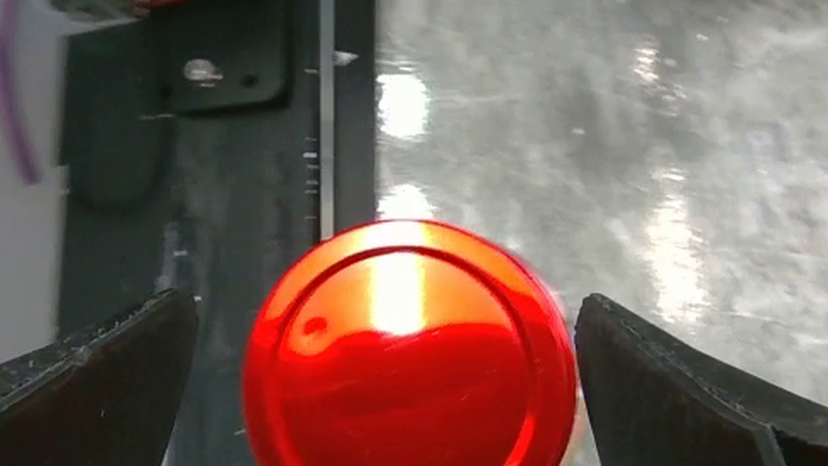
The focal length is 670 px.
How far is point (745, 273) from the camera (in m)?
0.237
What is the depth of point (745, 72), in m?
0.252
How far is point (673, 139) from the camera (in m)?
0.252
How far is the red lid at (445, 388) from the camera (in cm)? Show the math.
Real span ≈ 6.2 cm
Edge pixels: (242, 388), (574, 388)
Apparent span = 574 - 242 = 332 px
Depth = focal length * real span / apparent span = 670 * 6.2 / 332 = 12.5 cm
